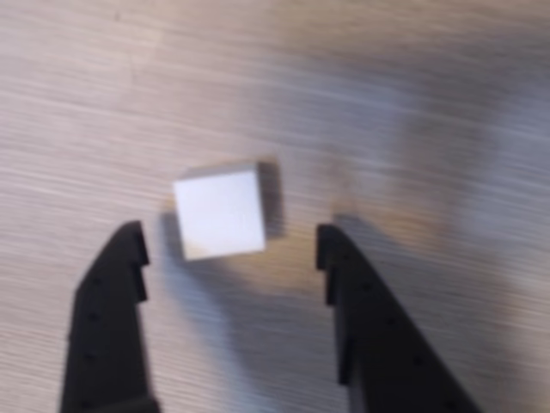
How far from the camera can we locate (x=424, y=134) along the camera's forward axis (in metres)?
0.13

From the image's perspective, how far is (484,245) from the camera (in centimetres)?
14.0

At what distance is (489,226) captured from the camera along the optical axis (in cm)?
13.9

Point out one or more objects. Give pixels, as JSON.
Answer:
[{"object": "cube", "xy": [220, 212]}]

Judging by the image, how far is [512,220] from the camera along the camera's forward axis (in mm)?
138
